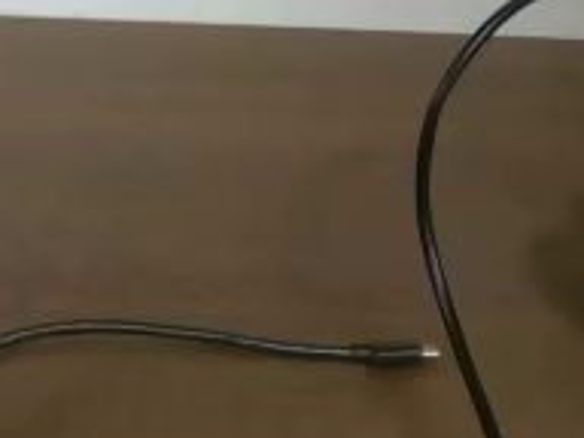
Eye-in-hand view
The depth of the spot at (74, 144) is 499 mm.
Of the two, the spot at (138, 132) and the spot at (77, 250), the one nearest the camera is the spot at (77, 250).
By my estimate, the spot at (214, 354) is 370 mm from the camera.
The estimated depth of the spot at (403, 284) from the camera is 404 mm.
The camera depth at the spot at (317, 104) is 536 mm.
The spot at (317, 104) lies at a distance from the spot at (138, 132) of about 98 mm.
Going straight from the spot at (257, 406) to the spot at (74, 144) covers 205 mm.
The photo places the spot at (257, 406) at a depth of 349 mm.
